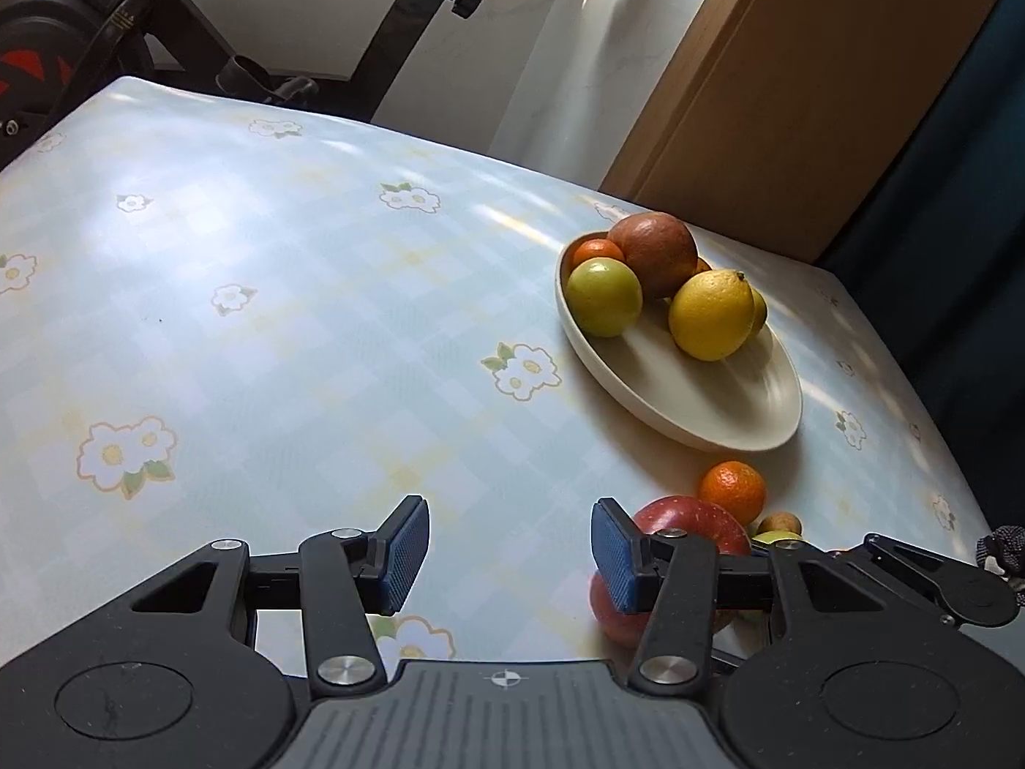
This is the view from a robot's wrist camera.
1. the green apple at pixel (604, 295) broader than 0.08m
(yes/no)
no
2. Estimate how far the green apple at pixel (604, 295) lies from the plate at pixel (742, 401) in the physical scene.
0.133m
